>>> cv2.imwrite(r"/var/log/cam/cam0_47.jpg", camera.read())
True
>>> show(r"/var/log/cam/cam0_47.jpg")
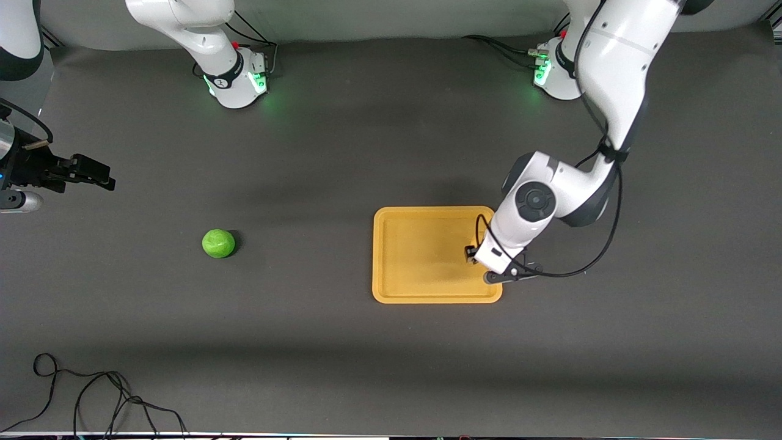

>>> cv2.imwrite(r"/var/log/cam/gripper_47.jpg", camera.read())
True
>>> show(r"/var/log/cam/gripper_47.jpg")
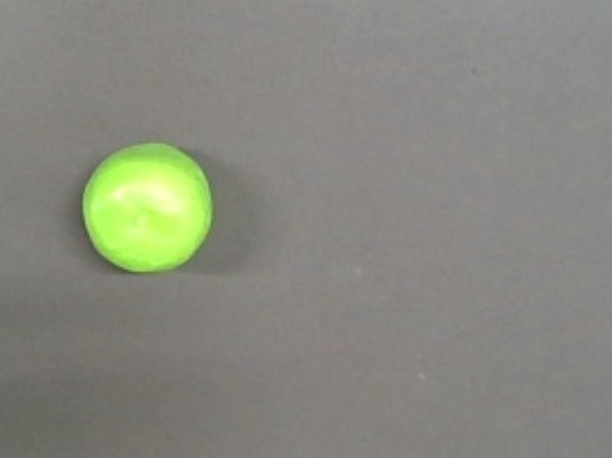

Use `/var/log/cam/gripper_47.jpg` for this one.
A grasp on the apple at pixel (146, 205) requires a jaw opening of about 7.8 centimetres.
